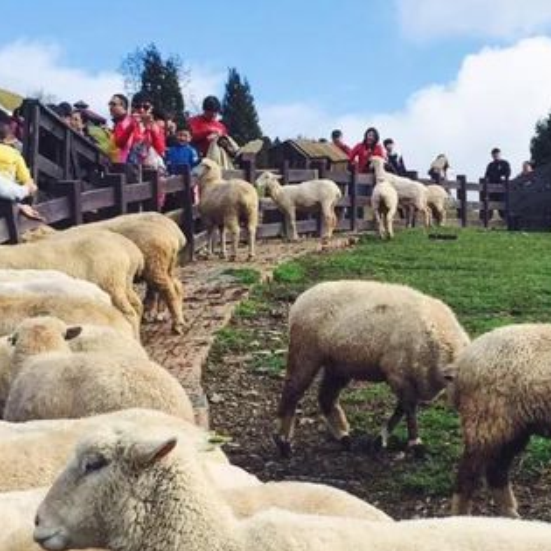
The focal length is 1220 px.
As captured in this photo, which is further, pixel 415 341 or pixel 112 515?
pixel 415 341

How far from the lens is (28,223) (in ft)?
40.5

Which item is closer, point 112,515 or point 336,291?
point 112,515

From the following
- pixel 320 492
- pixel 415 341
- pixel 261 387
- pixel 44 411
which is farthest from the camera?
pixel 261 387

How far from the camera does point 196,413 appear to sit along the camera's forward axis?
8.39 meters

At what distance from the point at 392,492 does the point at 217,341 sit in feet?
15.0

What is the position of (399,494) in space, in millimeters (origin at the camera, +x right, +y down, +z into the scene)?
(831, 1469, 8130)

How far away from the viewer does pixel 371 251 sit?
20326 millimetres

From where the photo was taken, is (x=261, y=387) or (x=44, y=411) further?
(x=261, y=387)

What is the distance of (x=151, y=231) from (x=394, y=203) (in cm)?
1123

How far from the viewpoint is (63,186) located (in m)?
14.6

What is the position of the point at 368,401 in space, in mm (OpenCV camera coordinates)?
(808, 1100, 10651)

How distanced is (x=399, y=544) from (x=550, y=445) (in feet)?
17.1

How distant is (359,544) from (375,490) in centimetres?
435

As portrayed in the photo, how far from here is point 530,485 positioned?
8.16 meters

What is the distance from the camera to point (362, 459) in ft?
29.7

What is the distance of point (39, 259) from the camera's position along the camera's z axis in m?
10.7

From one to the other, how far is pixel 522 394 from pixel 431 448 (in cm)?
162

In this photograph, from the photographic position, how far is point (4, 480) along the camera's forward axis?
5.28 metres

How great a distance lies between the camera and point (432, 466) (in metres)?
8.63

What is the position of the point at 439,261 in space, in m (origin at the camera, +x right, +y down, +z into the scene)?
(2.52, -0.22, 18.77)

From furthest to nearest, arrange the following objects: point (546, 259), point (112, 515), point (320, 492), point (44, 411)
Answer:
1. point (546, 259)
2. point (44, 411)
3. point (320, 492)
4. point (112, 515)

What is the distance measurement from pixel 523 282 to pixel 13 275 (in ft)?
26.8
